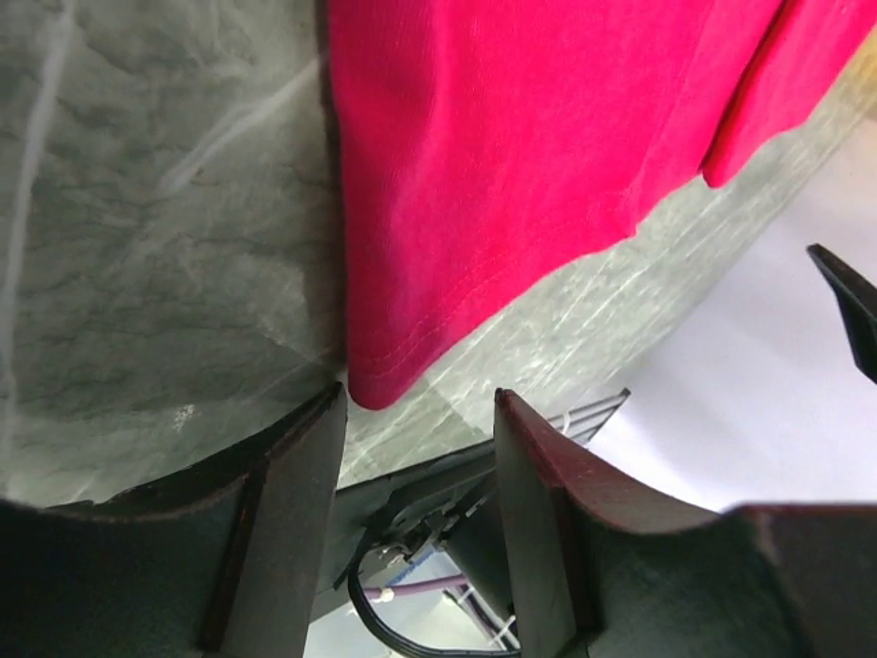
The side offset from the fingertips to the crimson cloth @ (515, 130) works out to 2.3 cm right.
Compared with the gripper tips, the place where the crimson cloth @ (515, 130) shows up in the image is higher.
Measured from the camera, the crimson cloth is 11.5 cm away.
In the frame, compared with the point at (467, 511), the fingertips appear higher.
